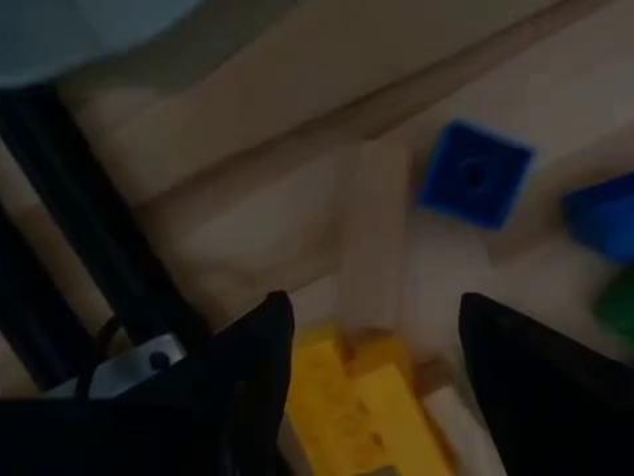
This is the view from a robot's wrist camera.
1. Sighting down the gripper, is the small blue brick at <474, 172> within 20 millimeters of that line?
nope
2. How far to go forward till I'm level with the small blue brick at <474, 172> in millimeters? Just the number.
57
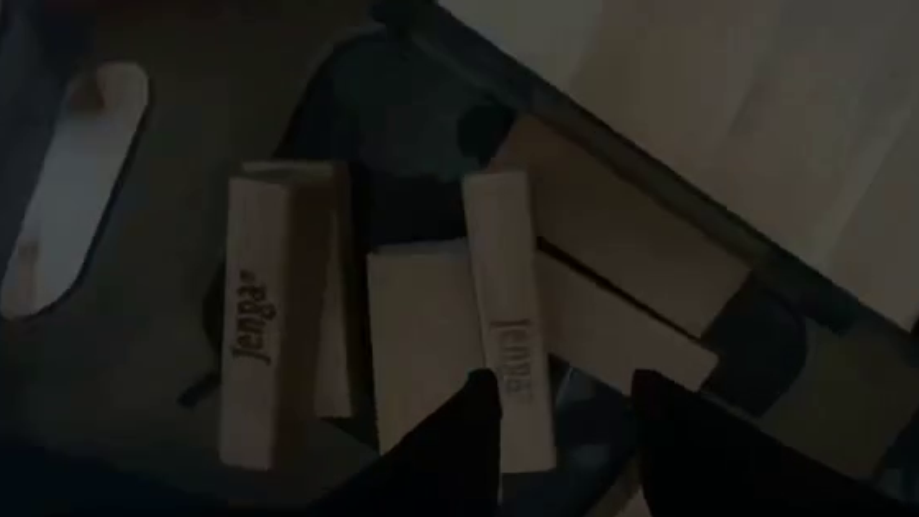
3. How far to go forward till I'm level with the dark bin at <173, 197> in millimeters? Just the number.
66
